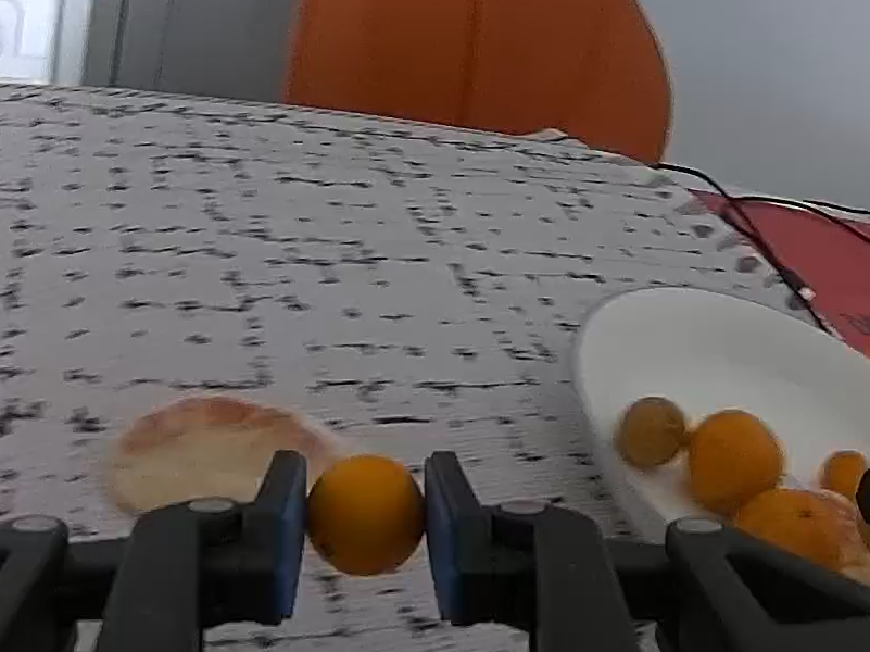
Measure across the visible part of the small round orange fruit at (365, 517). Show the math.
True span ≈ 2.0 cm
Edges: (365, 455), (365, 575)
Span in the image = 575 - 455 = 120 px
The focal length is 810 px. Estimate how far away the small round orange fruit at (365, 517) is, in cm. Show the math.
Depth = focal length * true span / span in the image = 810 * 2.0 / 120 = 13.5 cm
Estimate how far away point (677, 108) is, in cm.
124.7
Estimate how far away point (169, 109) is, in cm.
47.6
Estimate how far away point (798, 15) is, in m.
0.999
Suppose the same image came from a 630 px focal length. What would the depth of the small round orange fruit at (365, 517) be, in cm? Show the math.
Depth = focal length * true span / span in the image = 630 * 2.0 / 120 = 10.5 cm
